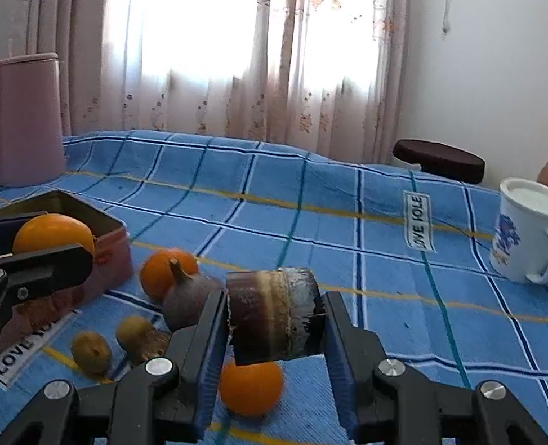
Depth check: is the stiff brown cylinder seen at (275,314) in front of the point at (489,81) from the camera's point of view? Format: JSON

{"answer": true}

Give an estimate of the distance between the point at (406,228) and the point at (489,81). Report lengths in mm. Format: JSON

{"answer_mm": 2225}

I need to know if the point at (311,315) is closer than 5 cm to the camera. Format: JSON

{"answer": false}

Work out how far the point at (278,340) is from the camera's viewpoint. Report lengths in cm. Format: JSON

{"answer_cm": 10.5}

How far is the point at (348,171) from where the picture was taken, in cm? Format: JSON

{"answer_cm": 45.3}

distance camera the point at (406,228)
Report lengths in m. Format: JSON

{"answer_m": 0.410}

